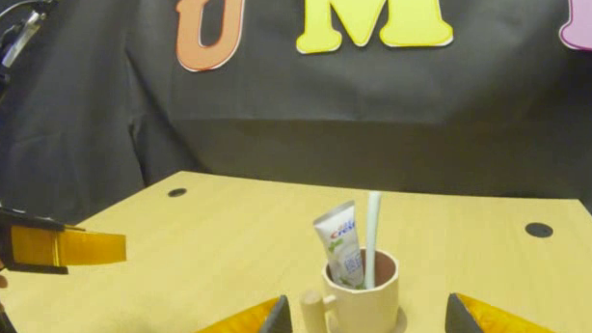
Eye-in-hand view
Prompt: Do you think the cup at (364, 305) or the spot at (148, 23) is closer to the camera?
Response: The cup at (364, 305).

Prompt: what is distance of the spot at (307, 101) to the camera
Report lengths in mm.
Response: Around 717 millimetres.

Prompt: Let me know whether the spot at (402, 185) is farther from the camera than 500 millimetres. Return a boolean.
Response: True

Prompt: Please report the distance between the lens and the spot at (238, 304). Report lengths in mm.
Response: Around 360 millimetres.

